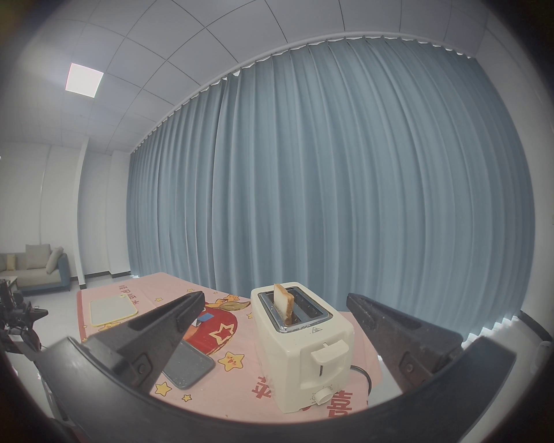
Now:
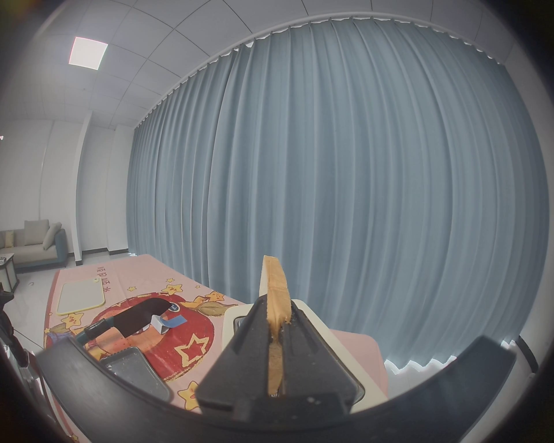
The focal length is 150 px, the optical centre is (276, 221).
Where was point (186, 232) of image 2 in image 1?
[191, 251]
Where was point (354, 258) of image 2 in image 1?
[343, 259]
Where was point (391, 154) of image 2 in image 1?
[365, 168]
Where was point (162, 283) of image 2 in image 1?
[184, 293]
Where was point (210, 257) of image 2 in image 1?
[217, 271]
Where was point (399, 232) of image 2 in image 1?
[379, 233]
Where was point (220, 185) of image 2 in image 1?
[222, 206]
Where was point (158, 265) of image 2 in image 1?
[175, 280]
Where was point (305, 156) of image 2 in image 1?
[294, 177]
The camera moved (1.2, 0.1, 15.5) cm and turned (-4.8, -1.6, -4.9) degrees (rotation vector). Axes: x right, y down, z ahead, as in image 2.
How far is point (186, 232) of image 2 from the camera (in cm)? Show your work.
Same point in image 1: (191, 251)
Lens distortion: too large to triangulate
Depth ≈ 134.9 cm
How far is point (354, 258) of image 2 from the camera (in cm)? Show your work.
Same point in image 1: (343, 259)
Lens distortion: too large to triangulate
Depth ≈ 74.5 cm
